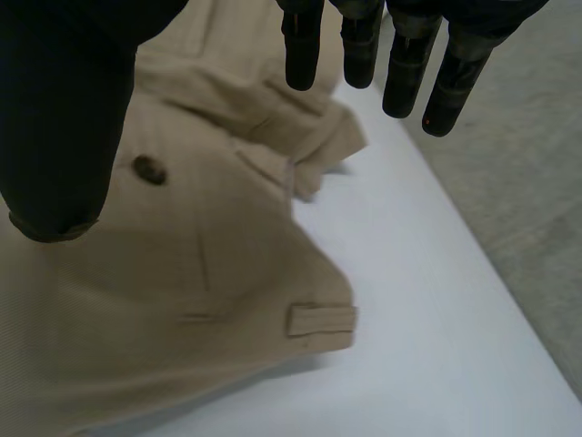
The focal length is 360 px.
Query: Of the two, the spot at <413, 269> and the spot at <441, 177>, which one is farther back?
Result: The spot at <441, 177>.
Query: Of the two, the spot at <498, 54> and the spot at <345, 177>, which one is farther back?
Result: The spot at <498, 54>.
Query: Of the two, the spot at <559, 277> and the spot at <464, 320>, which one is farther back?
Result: The spot at <559, 277>.
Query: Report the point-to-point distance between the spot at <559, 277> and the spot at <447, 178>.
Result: 23.9 centimetres.
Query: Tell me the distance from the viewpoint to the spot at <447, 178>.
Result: 66.5 centimetres.
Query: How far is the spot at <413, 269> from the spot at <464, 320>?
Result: 8.4 centimetres.
